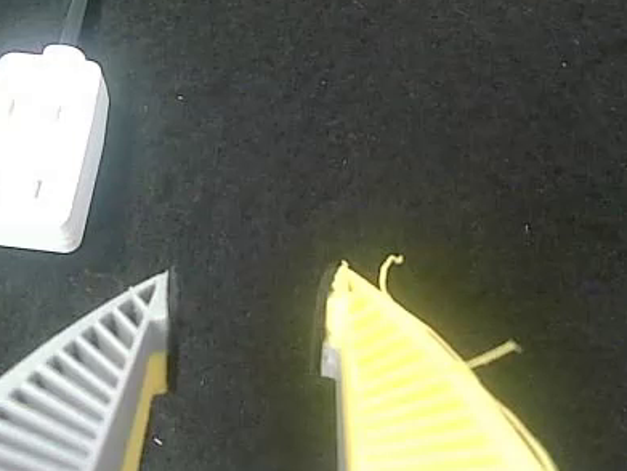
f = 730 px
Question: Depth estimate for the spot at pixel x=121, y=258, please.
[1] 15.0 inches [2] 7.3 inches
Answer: 2

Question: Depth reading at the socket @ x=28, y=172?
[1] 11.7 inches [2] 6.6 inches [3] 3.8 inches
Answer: 2

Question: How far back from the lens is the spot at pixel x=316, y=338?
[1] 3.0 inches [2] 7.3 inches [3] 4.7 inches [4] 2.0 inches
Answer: 2

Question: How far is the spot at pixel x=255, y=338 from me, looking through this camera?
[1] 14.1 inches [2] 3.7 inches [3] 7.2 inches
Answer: 3

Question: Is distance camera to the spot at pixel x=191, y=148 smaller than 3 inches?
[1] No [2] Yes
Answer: 1

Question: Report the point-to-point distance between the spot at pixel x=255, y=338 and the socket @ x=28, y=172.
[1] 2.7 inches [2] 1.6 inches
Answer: 1

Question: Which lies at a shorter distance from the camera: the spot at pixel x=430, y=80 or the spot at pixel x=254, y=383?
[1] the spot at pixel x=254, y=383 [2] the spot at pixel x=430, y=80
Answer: 1

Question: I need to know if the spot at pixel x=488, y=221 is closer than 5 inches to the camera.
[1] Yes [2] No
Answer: 2

